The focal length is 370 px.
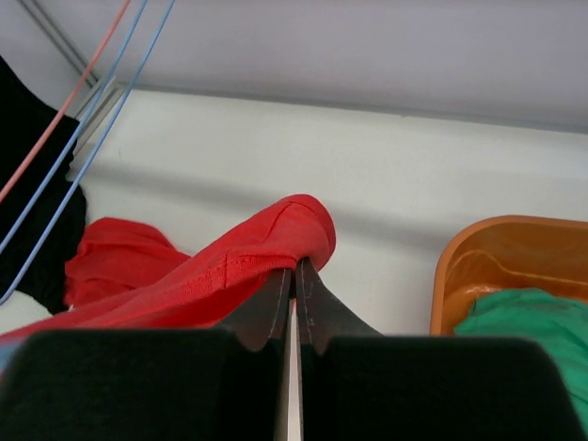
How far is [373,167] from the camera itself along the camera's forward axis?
61.1 centimetres

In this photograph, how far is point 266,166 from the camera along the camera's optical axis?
0.655 meters

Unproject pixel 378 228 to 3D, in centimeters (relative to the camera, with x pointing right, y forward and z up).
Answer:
(12.8, 55.2, -1.3)

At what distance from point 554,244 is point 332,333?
15.07 inches

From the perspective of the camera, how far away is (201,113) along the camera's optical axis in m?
0.764

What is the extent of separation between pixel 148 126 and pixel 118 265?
34.1cm

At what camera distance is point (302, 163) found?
25.38 inches

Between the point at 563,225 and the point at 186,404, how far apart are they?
408 mm

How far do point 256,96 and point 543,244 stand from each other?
58.7 centimetres

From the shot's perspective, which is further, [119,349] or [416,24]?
[416,24]

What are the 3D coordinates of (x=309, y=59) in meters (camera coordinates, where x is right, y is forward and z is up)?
(0.029, 0.652, 0.286)

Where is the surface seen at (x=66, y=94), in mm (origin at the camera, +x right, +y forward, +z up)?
(-533, 856, 295)

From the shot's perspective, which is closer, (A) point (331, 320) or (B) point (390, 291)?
(A) point (331, 320)

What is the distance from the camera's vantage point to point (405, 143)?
62.6 centimetres

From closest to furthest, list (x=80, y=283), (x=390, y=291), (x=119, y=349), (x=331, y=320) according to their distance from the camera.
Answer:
(x=119, y=349) → (x=331, y=320) → (x=390, y=291) → (x=80, y=283)

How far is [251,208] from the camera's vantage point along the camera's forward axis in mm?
614

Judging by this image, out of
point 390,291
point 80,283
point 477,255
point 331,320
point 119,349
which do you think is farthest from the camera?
point 80,283

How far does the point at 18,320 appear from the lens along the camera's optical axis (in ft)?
1.925

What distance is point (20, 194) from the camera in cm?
61.8

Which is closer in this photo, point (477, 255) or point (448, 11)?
point (477, 255)

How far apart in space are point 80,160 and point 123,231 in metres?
0.250

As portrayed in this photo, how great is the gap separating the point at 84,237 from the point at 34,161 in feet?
0.515

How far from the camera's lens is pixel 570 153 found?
0.561m
